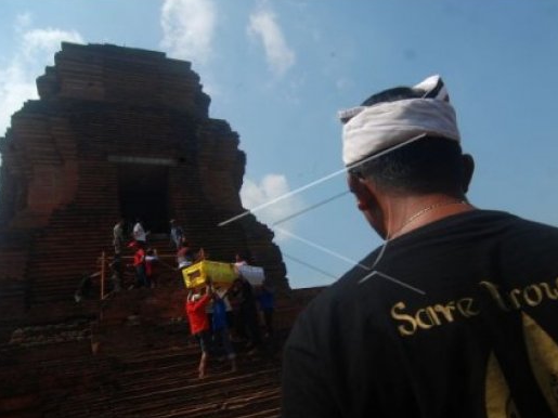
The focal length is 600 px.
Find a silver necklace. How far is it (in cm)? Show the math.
Location: (426, 210)
Edges: (390, 236), (461, 199)
Size in the image = sqrt((461 - 390)**2 + (236 - 199)**2) = 80 px
Actual size ~ 12.5 cm
Depth = focal length * actual size / size in the image = 600 * 12.5 / 80 = 93.8 cm
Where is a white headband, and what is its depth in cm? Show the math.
Location: (398, 121)
Edges: (342, 140), (450, 104)
Size in the image = sqrt((450 - 342)**2 + (140 - 104)**2) = 114 px
Actual size ~ 18.7 cm
Depth = focal length * actual size / size in the image = 600 * 18.7 / 114 = 98.4 cm
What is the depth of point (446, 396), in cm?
80.5
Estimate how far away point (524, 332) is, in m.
0.835
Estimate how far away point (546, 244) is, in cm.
88.6
